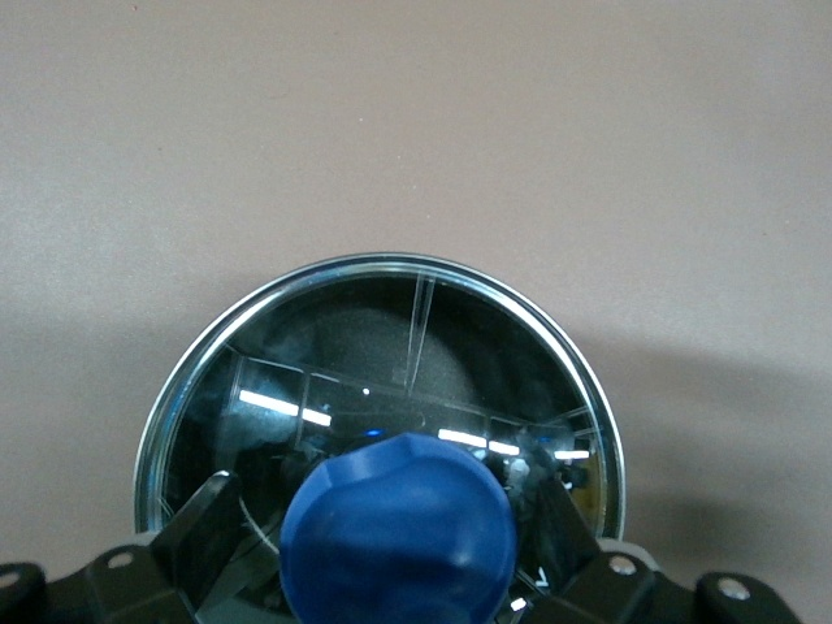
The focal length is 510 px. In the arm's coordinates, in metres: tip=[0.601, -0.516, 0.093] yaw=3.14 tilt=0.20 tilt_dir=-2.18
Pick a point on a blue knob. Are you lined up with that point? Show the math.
Blue knob: pixel (397, 533)
Where the gripper would land: (388, 508)
Gap right in the picture: about 0.001 m
Gap up in the picture: about 0.004 m
Picture right, in the arm's axes = (cos(yaw), sin(yaw)) = (cos(3.14), sin(3.14)) = (-1.000, 0.002)
Picture up, in the arm's axes = (-sin(yaw), cos(yaw)) = (-0.002, -1.000)
Move = gap right * picture right + gap up * picture up = 0.001 * (-1.000, 0.002) + 0.004 * (-0.002, -1.000) = (-0.001, -0.004) m
Goal = tip + move = (0.601, -0.516) + (-0.001, -0.004) = (0.600, -0.520) m
Length of the move = sqrt((-0.001)^2 + (-0.004)^2) = 0.004 m
Lined up (within 0.02 m)? 0.004 < 0.02, so yes
